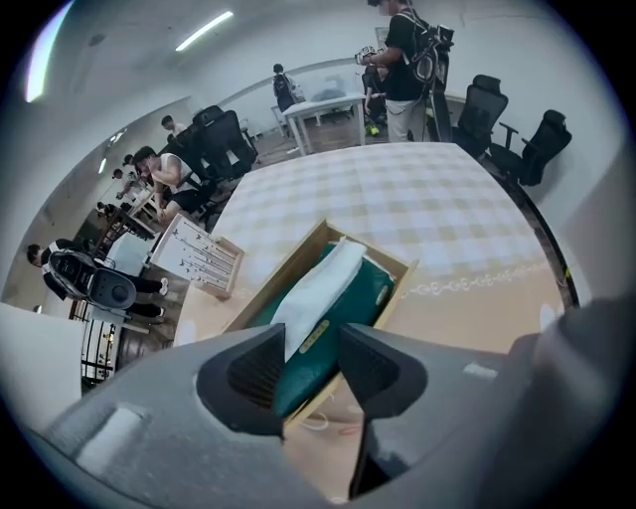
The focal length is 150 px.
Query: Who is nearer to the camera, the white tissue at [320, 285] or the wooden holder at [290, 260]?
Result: Looks like the white tissue.
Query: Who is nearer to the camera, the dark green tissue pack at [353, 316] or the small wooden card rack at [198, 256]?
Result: Looks like the dark green tissue pack.
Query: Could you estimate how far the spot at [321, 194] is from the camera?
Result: The depth is 33.9cm.
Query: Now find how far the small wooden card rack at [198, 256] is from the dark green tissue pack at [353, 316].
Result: They're about 25.8cm apart.
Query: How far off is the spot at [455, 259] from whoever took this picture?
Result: Around 18.6cm.
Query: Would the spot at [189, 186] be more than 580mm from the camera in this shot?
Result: Yes
